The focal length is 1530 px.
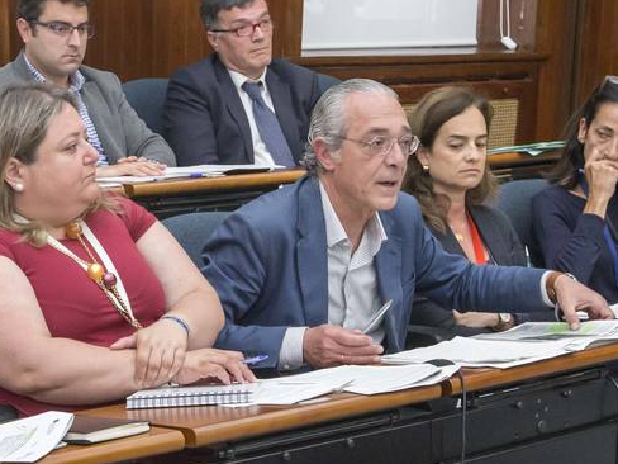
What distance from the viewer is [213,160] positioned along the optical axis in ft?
16.4

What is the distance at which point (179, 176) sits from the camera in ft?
13.7

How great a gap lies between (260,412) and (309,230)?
32.9 inches

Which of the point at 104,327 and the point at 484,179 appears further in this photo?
the point at 484,179

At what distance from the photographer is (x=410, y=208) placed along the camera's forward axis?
125 inches

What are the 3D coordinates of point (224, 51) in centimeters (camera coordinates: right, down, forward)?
(-28, -60, 511)

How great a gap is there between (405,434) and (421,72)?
4.14 meters

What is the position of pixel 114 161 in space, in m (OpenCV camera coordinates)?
(-0.60, -0.22, 4.70)

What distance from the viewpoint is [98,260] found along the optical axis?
2766 mm

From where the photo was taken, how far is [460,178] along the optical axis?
3.49 metres

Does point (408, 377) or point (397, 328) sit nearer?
point (408, 377)

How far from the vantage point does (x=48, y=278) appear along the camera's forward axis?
8.73 feet

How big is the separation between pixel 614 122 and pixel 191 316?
4.48 ft

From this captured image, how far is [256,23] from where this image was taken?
5.08 metres

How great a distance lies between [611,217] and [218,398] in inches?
68.3

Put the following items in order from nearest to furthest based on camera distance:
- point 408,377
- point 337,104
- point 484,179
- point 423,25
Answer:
point 408,377
point 337,104
point 484,179
point 423,25

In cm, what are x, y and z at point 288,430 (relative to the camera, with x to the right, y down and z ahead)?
(-3, 30, 233)

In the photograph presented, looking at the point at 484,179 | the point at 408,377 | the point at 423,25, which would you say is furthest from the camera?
the point at 423,25

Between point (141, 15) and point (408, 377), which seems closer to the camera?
point (408, 377)

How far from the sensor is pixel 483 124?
3.46 metres

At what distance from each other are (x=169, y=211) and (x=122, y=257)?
4.50 feet

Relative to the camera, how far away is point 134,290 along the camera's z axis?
110 inches

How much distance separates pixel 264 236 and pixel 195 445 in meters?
0.90
